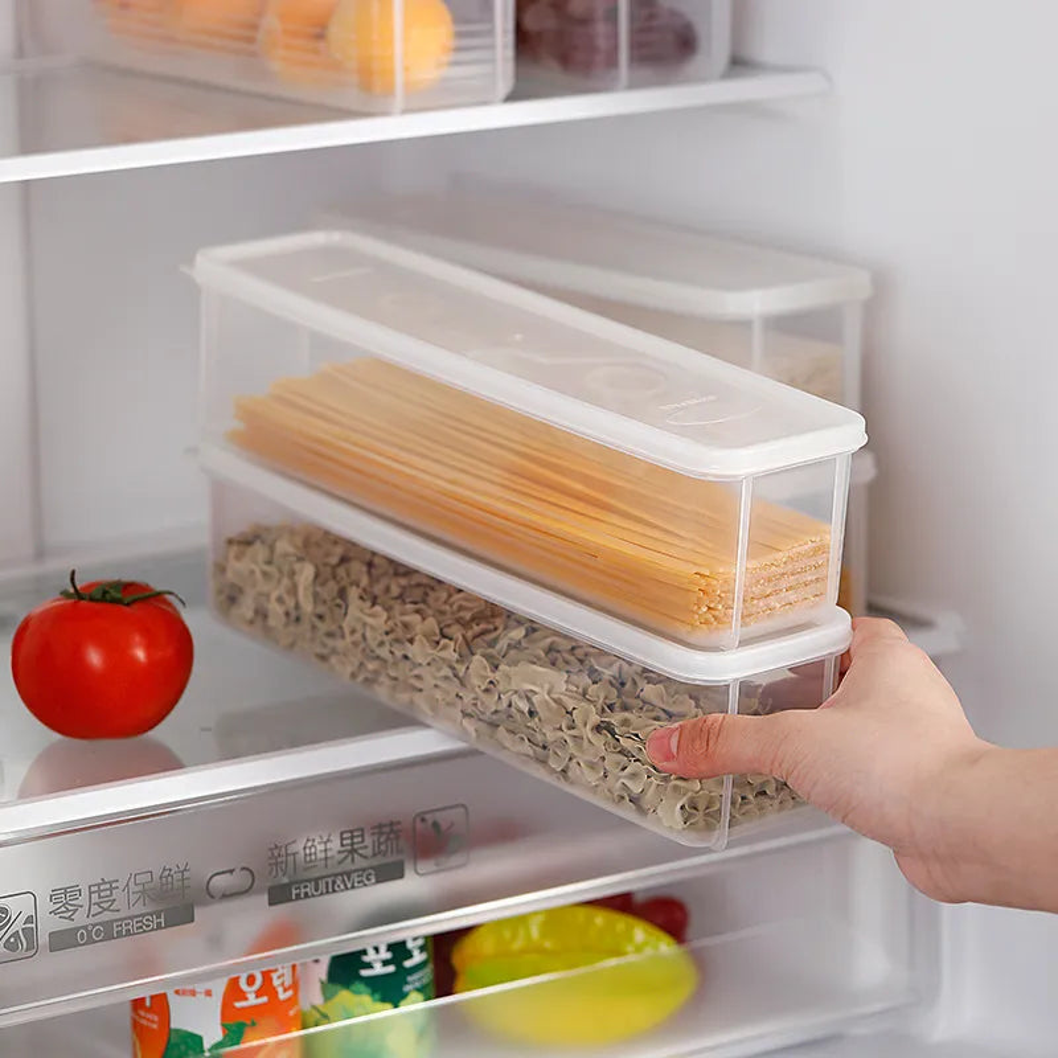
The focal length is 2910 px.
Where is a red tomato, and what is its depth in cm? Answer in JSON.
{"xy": [102, 660], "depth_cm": 104.4}
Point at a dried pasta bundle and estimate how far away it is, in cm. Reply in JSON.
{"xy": [537, 496], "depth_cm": 100.8}
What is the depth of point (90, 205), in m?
1.294
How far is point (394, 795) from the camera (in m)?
1.049
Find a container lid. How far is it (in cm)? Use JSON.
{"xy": [533, 353], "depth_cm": 105.5}
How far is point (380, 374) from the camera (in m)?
1.080
